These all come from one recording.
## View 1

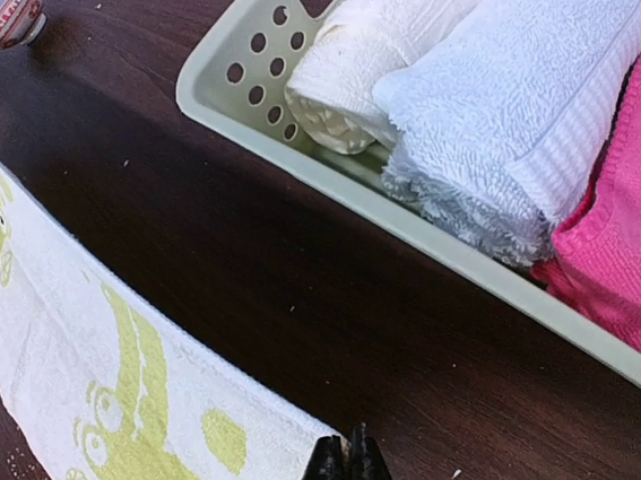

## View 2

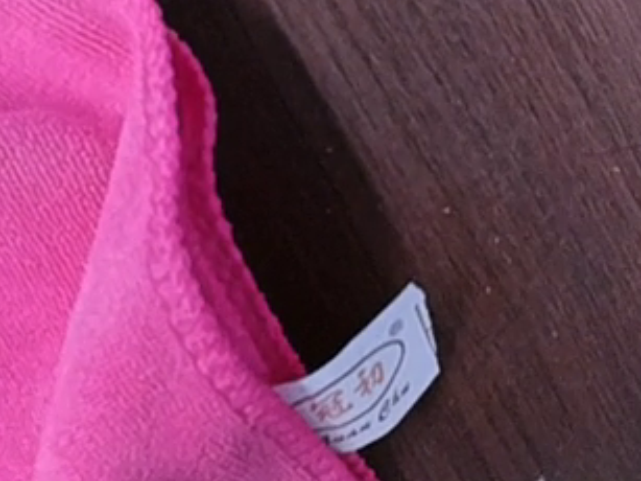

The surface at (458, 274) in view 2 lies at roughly 124 mm from the camera.
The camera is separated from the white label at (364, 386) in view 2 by 114 mm.
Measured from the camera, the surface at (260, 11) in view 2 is 122 mm away.
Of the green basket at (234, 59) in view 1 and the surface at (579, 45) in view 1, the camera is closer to the surface at (579, 45) in view 1.
